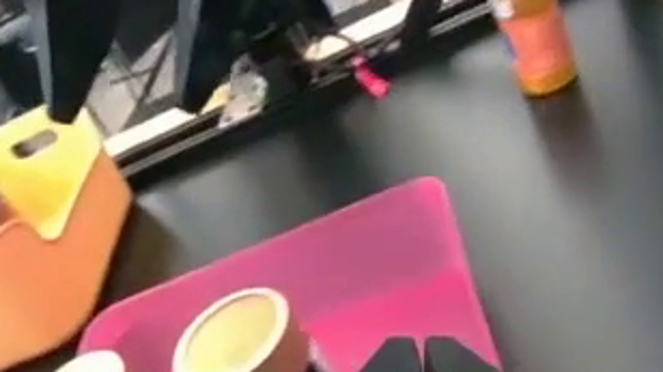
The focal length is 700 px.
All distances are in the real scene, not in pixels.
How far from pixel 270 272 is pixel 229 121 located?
339mm

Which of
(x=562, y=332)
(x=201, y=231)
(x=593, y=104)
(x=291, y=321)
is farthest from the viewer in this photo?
(x=201, y=231)

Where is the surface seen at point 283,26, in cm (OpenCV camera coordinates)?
(-4.8, -16.0, 72.3)

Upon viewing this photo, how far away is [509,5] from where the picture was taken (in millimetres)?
529

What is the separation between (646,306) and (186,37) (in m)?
0.27

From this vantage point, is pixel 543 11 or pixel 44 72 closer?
pixel 44 72

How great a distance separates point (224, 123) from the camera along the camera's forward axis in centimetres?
76.1

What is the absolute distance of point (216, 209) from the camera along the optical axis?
0.66m

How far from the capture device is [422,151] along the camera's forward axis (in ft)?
1.90

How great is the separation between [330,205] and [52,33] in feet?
0.95

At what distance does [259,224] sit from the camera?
1.983 ft

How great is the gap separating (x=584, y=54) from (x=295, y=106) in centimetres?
29.8

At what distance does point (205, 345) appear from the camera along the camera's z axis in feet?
1.04

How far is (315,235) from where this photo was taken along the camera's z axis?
44.3 cm

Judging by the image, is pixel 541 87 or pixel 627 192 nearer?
pixel 627 192

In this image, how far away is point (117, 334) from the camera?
1.554 feet

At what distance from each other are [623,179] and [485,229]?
0.09 m

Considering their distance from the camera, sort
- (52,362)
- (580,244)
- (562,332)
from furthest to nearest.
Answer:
1. (52,362)
2. (580,244)
3. (562,332)

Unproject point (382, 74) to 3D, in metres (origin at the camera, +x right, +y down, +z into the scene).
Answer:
(0.053, -0.114, 0.726)

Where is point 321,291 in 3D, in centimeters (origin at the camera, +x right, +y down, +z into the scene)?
(-0.6, 7.1, 46.2)

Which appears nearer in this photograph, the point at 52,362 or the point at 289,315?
the point at 289,315

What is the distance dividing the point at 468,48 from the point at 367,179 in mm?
193

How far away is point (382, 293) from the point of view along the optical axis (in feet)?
1.51
